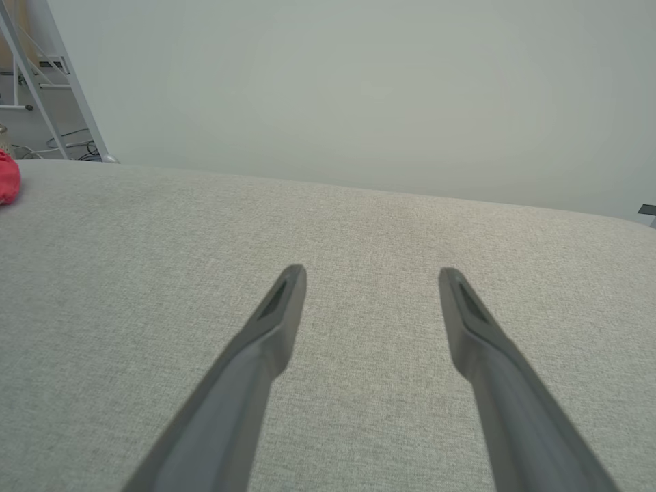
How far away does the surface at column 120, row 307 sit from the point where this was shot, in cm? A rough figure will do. 28
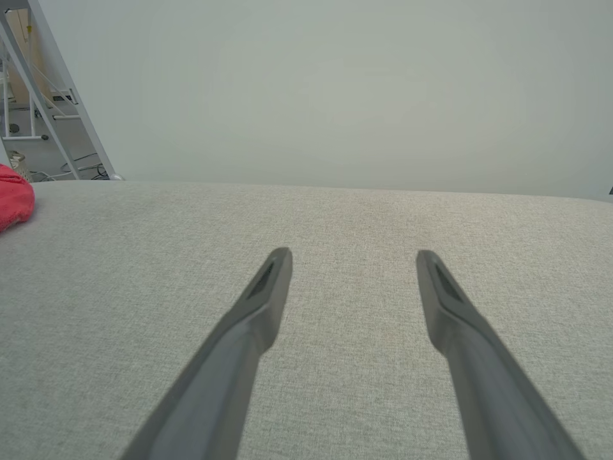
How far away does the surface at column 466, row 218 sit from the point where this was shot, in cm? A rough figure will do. 36
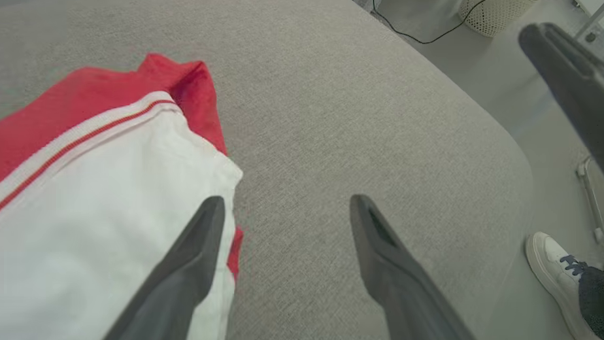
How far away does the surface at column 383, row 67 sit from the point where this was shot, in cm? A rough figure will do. 43
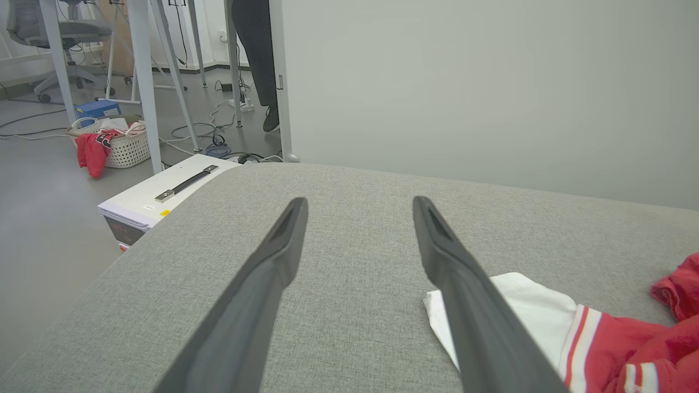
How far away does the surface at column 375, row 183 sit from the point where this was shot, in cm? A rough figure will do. 43
